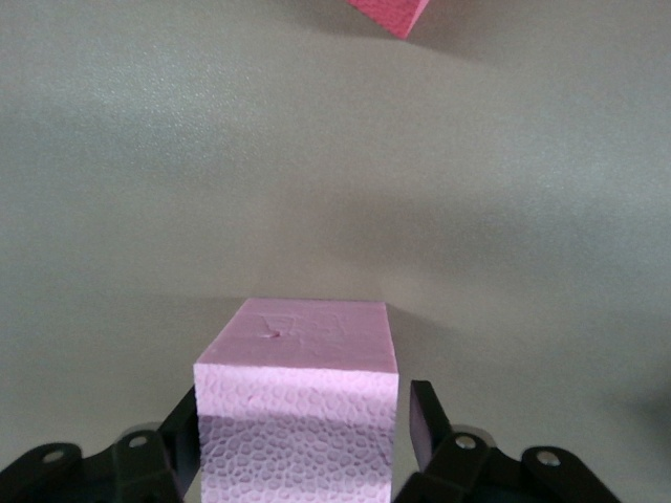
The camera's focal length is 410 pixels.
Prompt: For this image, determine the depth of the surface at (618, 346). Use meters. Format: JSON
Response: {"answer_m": 0.178}

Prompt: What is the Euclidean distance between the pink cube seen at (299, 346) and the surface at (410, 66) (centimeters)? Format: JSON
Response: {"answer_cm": 11.3}

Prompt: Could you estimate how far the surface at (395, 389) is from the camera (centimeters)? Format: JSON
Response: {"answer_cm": 11.5}

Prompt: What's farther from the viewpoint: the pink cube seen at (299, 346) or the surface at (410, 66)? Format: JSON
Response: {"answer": "surface at (410, 66)"}

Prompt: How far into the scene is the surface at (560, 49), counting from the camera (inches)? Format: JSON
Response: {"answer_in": 6.0}

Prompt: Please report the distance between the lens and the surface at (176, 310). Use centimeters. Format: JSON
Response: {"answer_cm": 18.1}

